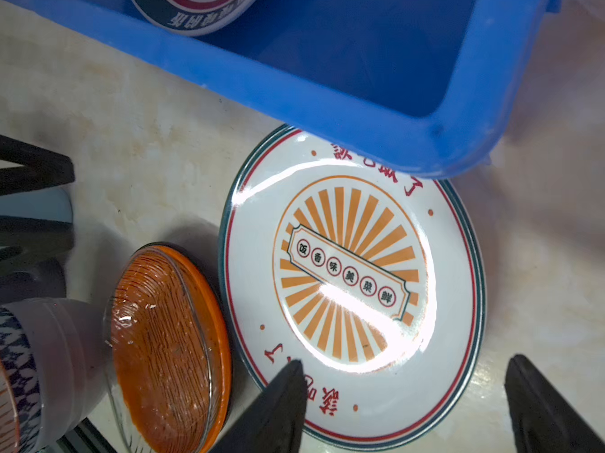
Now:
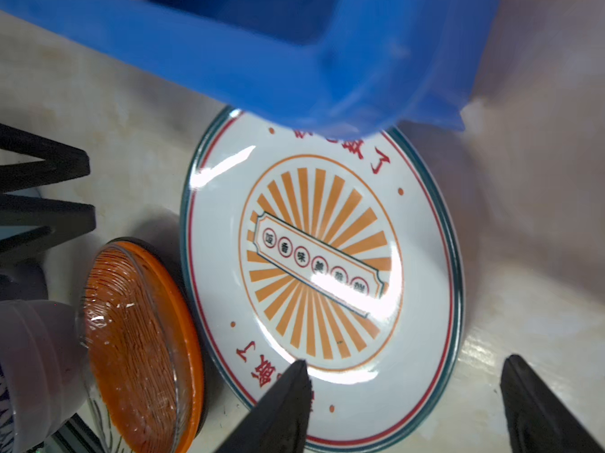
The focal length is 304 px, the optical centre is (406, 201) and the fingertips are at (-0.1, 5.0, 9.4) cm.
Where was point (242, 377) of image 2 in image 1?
[269, 377]
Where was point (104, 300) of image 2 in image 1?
[132, 301]
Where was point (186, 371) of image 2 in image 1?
[218, 370]
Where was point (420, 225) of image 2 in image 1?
[447, 242]
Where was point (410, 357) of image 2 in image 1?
[432, 361]
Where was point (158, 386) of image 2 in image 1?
[181, 385]
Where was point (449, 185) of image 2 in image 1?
[474, 209]
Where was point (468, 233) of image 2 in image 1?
[489, 251]
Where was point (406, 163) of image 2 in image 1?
[438, 189]
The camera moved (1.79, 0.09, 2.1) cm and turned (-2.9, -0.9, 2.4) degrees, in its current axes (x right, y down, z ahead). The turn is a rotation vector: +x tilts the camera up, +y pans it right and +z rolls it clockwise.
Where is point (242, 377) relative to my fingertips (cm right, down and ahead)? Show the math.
Match in image 1: (269, 377)
Lens distortion: small
With the camera's turn undone = (269, 377) rotated by (2.9, 0.9, -2.4) degrees = (285, 361)
Shift in x = 285 - 242 = 43 px
Pixels from centre = 285 - 406 = -121 px
Depth = (focal length * move right - pixels from centre * move ahead) / shift = (304 * 1.79 - (-121) * 2.1) / 43 = (544.16 - (-254.1)) / 43 = 798.26 / 43 = 18.6 cm
Right of the camera ≈ -10.0 cm
Down from the camera ≈ 10.2 cm
From the fingertips = (right, down, depth) - fingertips = (-10.0, 10.2, 18.6) - (-0.1, 5.0, 9.4) = (-9.9, 5.2, 9.2) cm
Between the fingers? no
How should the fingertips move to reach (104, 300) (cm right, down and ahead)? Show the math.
Match in image 1: (132, 301)
Lens distortion: small
With the camera's turn undone = (132, 301) rotated by (2.9, 0.9, -2.4) degrees = (149, 294)
Shift in x = 149 - 104 = 45 px
Pixels from centre = 149 - 406 = -257 px
Depth = (focal length * move right - pixels from centre * move ahead) / shift = (304 * 1.79 - (-257) * 2.1) / 45 = (544.16 - (-539.7)) / 45 = 1083.86 / 45 = 24.1 cm
Right of the camera ≈ -23.9 cm
Down from the camera ≈ 7.4 cm
From the fingertips = (right, down, depth) - fingertips = (-23.9, 7.4, 24.1) - (-0.1, 5.0, 9.4) = (-23.8, 2.4, 14.7) cm
Between the fingers? no
